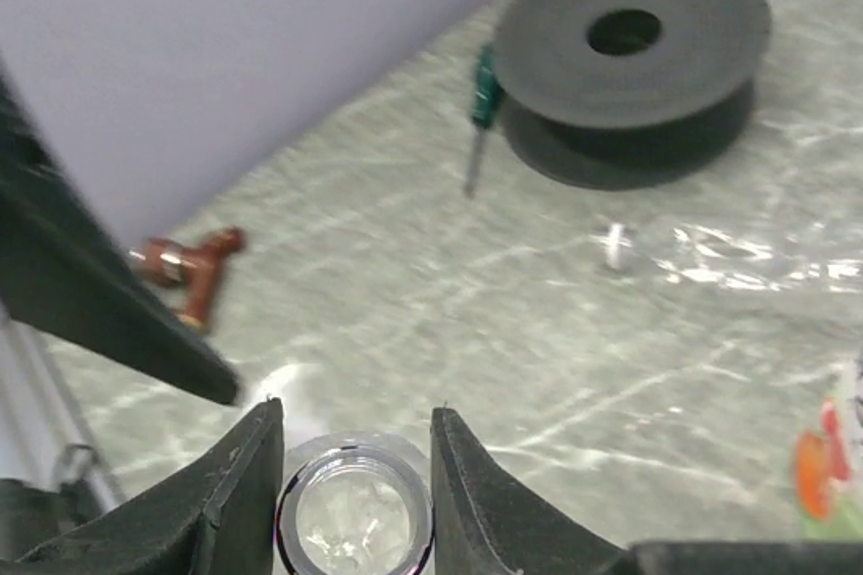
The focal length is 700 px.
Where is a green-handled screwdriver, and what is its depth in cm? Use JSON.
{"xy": [488, 104], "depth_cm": 58.6}
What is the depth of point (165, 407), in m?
0.531
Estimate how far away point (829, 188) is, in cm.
48.5
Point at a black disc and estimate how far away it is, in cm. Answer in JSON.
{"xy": [635, 34], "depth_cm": 54.0}
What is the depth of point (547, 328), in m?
0.485
